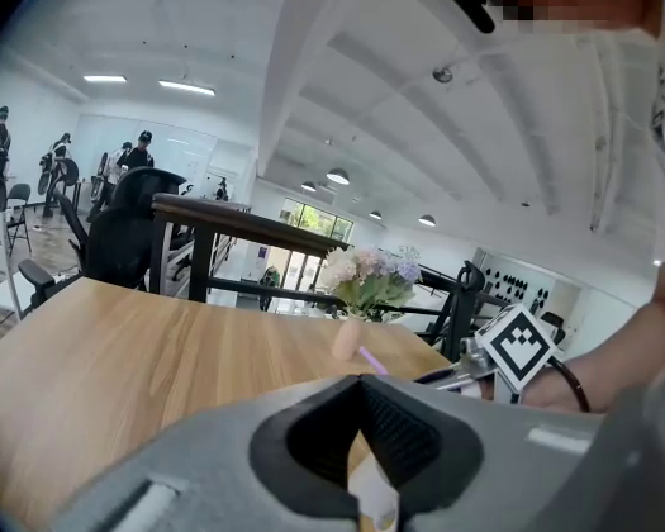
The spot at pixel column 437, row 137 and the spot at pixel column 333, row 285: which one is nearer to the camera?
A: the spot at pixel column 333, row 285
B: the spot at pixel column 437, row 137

A

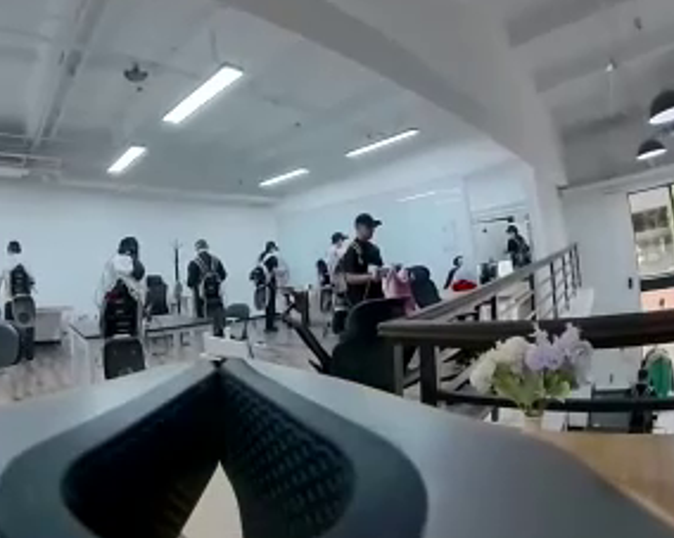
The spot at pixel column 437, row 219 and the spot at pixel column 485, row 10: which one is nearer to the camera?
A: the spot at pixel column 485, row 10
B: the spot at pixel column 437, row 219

A

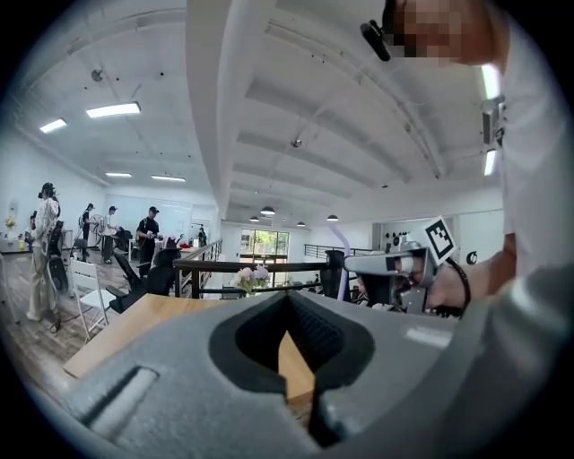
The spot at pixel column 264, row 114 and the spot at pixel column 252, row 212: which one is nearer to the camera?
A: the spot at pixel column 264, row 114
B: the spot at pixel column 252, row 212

A

